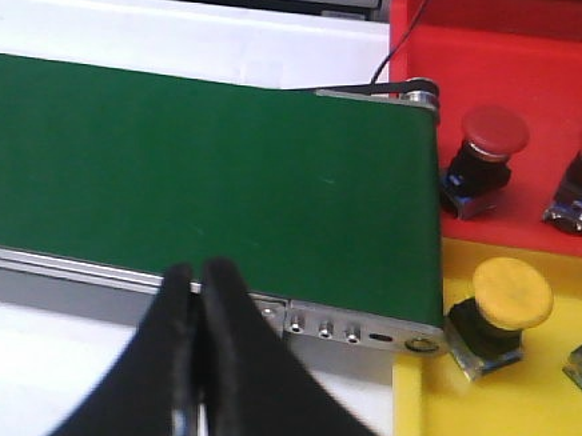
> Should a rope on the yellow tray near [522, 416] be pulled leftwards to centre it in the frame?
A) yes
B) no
A
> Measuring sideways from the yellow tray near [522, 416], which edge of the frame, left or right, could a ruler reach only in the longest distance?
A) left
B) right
A
